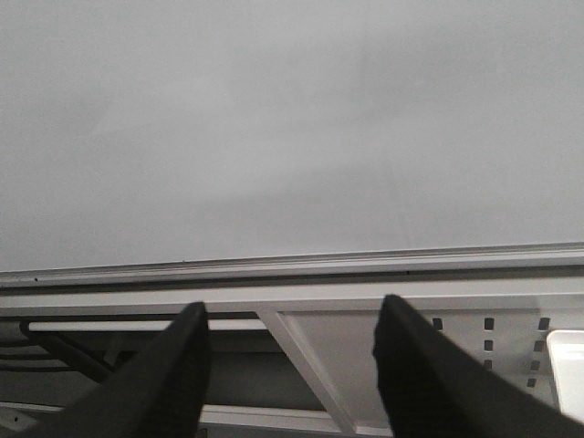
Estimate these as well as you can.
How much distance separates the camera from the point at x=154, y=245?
33.8 cm
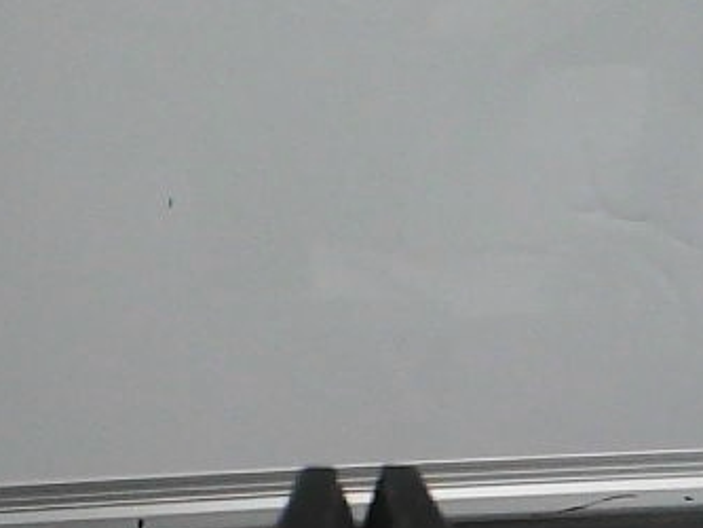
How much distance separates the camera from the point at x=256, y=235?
27.7 cm
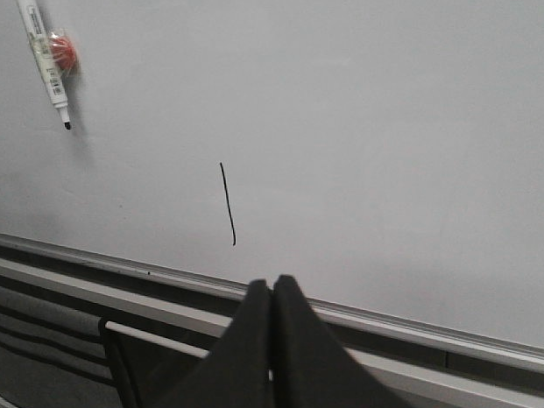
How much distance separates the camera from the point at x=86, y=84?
40.6 cm
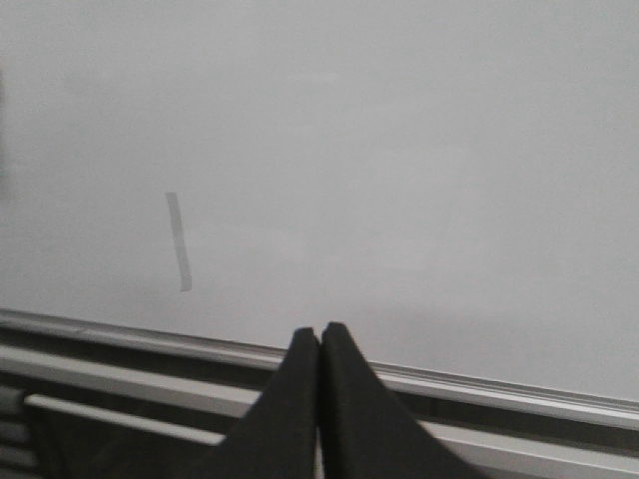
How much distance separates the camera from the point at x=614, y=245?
27.3 cm
